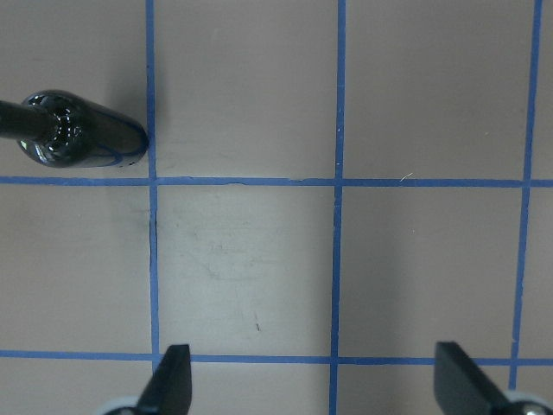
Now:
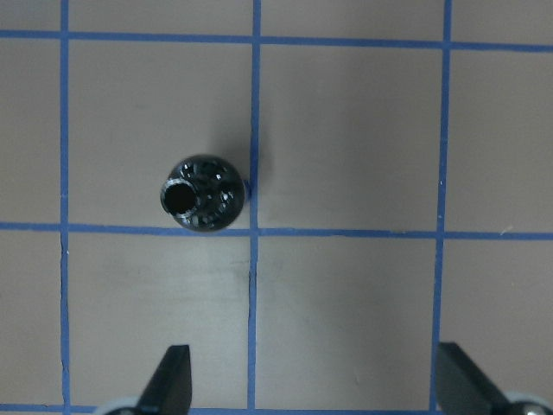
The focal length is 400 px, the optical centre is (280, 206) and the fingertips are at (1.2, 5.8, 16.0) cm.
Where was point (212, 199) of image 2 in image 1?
[56, 130]
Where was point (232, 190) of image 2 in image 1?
[80, 125]
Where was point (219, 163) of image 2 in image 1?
[74, 101]
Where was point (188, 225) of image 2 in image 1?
[46, 161]
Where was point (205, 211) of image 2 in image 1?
[47, 142]
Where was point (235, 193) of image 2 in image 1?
[84, 128]
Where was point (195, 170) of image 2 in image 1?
[43, 102]
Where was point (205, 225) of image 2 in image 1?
[60, 158]
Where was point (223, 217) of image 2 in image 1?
[74, 149]
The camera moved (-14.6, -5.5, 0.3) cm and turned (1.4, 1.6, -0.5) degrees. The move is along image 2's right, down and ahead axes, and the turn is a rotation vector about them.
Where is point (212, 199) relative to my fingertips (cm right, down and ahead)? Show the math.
Match in image 1: (56, 130)
Lens distortion: small
With the camera's turn undone = (56, 130) rotated by (-1.4, -1.6, 0.5) degrees = (43, 137)
Shift in x = 43 - 212 = -169 px
Pixels from centre = 43 - 280 = -237 px
Depth = (focal length × move right - pixels from centre × move ahead) / shift = (400 × (-14.6) - (-237) × 0.3) / (-169) = (-5840 - (-71.1)) / (-169) = -5768.9 / (-169) = 34.1 cm
Right of the camera = (x - centre x) × depth / focal length = (212 - 280) × 34.1 / 400 = -5.8 cm
Down from the camera = (y - centre y) × depth / focal length = (199 - 206) × 34.1 / 400 = -0.6 cm
Offset = (right, down, depth) - fingertips = (-5.8, -0.6, 34.1) - (1.2, 5.8, 16.0) = (-7.0, -6.4, 18.1) cm
Is that point where the fingertips would close? no
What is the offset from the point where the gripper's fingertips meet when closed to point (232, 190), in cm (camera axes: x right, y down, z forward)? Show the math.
Match in image 1: (80, 125)
Lens distortion: small
With the camera's turn undone = (80, 125) rotated by (-1.4, -1.6, 0.5) degrees = (68, 132)
Shift in x = 68 - 232 = -164 px
Pixels from centre = 68 - 280 = -212 px
Depth = (focal length × move right - pixels from centre × move ahead) / shift = (400 × (-14.6) - (-212) × 0.3) / (-164) = (-5840 - (-63.6)) / (-164) = -5776.4 / (-164) = 35.2 cm
Right of the camera = (x - centre x) × depth / focal length = (232 - 280) × 35.2 / 400 = -4.2 cm
Down from the camera = (y - centre y) × depth / focal length = (190 - 206) × 35.2 / 400 = -1.4 cm
Offset = (right, down, depth) - fingertips = (-4.2, -1.4, 35.2) - (1.2, 5.8, 16.0) = (-5.4, -7.2, 19.2) cm
Is that point where the fingertips would close? no
